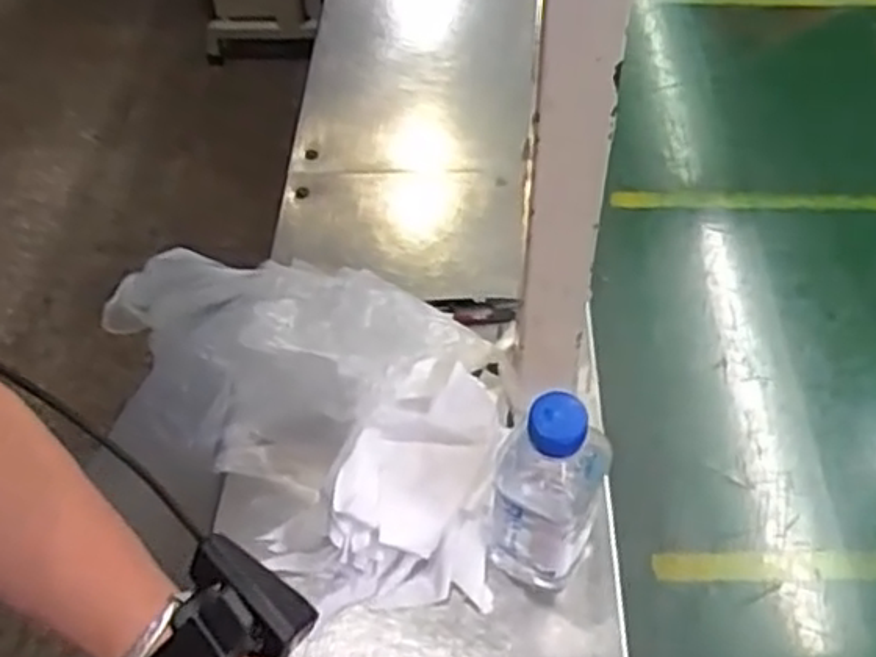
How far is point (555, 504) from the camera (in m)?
0.52
